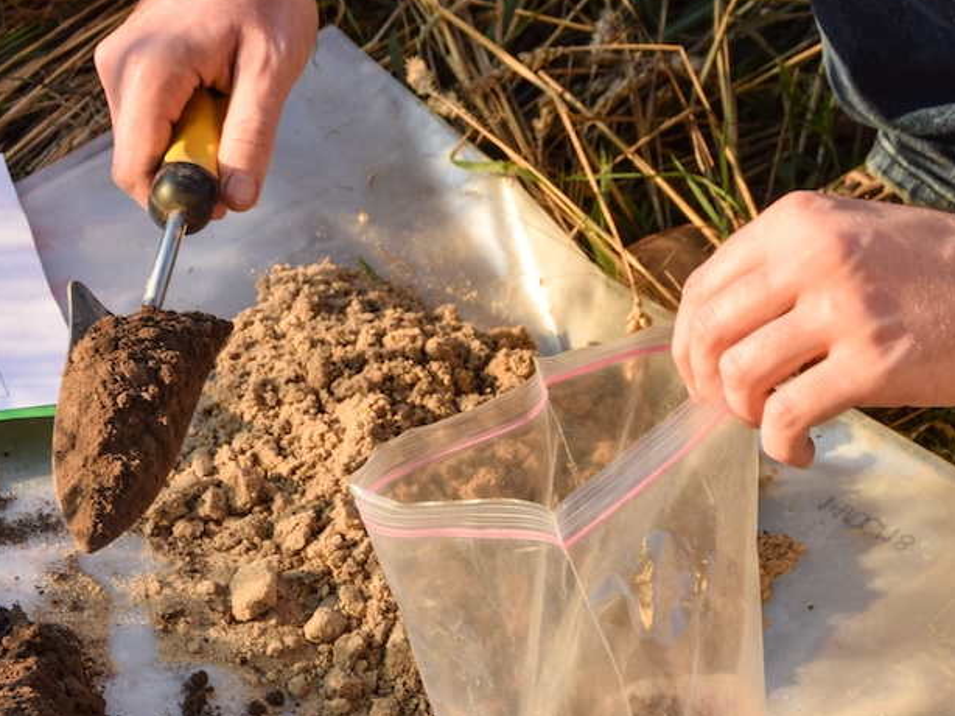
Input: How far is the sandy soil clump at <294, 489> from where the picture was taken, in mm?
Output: 1109 mm
